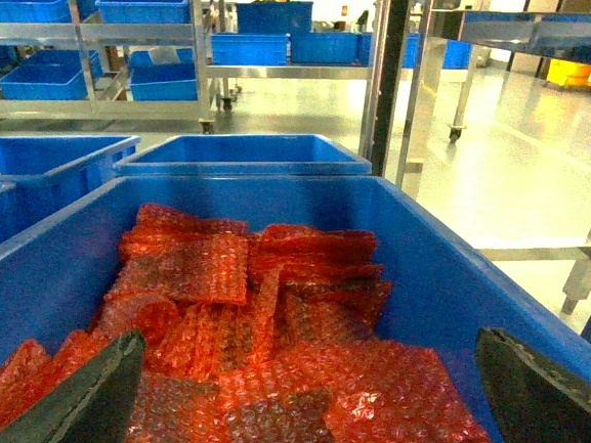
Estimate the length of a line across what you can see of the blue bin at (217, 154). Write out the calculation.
Actual size ~ 34.7 cm
Endpoints: (130, 155), (355, 154)
Apparent size = sqrt((355 - 130)**2 + (155 - 154)**2) = 225 px
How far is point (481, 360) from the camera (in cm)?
9.8
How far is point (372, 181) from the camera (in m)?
0.533
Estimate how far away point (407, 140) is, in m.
0.788
